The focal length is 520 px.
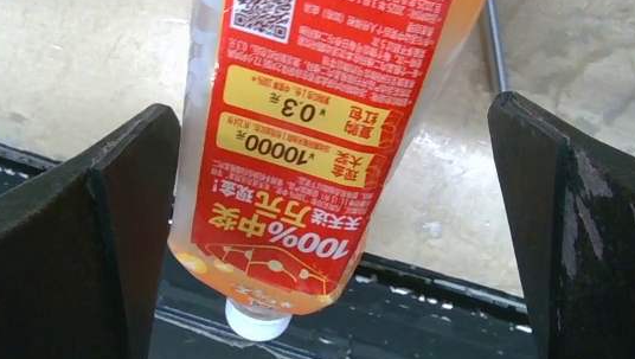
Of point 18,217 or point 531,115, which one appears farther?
point 531,115

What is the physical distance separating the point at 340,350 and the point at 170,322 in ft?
0.276

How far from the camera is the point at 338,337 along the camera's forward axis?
0.793 feet

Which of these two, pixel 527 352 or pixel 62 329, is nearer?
pixel 62 329

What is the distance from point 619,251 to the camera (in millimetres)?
76

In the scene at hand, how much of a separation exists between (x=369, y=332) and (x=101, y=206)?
169 mm

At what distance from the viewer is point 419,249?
0.754 ft

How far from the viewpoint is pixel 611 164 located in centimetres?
8.3

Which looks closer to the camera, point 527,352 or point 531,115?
point 531,115

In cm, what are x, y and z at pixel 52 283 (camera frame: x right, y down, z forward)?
(-4.2, 1.6, 8.2)

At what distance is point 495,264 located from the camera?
8.83 inches

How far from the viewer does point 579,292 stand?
89 mm

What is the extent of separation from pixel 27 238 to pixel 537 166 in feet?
0.310

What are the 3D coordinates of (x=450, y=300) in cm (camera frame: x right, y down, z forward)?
(6.0, 5.4, 23.0)

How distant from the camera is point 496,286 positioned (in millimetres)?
226

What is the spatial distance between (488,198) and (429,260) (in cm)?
3.8

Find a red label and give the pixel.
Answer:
(326, 74)

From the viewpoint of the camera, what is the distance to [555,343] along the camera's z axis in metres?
0.102
